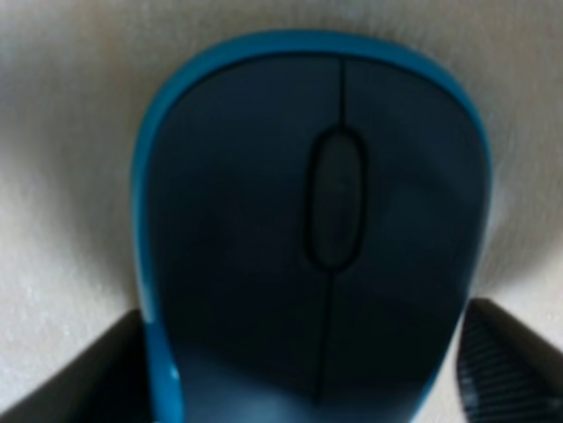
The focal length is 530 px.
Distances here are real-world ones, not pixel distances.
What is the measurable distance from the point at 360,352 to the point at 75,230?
59 mm

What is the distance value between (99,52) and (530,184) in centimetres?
8.6

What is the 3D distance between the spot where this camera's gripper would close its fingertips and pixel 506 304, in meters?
0.051

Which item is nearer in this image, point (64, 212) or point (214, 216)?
point (214, 216)

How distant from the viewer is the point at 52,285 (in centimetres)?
11.2

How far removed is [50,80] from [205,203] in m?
0.033

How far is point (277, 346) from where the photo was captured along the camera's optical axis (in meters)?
0.088

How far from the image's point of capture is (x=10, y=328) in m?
0.119

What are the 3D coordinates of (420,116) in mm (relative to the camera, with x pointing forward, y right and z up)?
(86, 21, 16)

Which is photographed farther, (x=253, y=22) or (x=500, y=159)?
(x=500, y=159)

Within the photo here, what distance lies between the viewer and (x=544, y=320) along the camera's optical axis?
0.137m

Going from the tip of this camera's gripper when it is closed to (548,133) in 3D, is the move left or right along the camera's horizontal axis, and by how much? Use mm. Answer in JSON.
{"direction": "right", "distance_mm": 47}

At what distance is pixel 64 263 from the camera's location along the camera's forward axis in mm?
109

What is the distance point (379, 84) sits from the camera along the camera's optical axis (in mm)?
83

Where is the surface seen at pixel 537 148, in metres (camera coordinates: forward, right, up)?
(0.105, 0.049, 0.013)

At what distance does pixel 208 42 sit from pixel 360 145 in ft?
0.095

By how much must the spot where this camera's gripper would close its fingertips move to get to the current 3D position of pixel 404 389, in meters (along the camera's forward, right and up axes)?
(-0.037, 0.016, 0.002)

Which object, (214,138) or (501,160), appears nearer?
(214,138)

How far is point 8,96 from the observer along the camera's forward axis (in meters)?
0.088

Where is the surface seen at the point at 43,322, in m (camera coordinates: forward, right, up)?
(0.118, -0.053, -0.024)

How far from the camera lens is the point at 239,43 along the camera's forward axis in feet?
0.269

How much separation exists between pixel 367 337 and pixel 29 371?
0.085 metres

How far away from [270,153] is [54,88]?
3.8 cm

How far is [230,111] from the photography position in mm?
80
